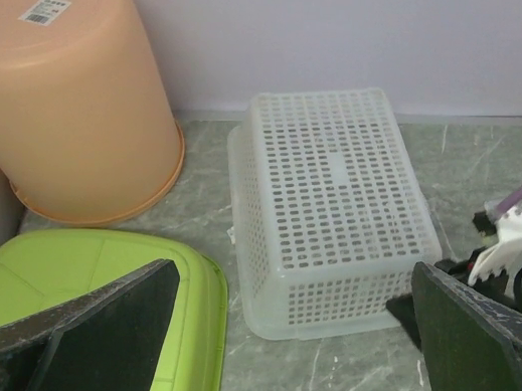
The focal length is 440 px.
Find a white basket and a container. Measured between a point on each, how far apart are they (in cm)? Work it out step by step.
White basket: at (360, 252), depth: about 46.6 cm
Container: at (31, 43), depth: about 40.3 cm
Offset in the image plane: about 37.4 cm
Depth offset = 46.6 - 40.3 = 6.3 cm
Total distance = sqrt(offset in the image plane^2 + depth offset^2) = sqrt(37.4^2 + 6.3^2) = 37.9 cm
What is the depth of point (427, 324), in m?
0.130
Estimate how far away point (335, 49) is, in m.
0.627
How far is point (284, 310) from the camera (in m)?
0.484
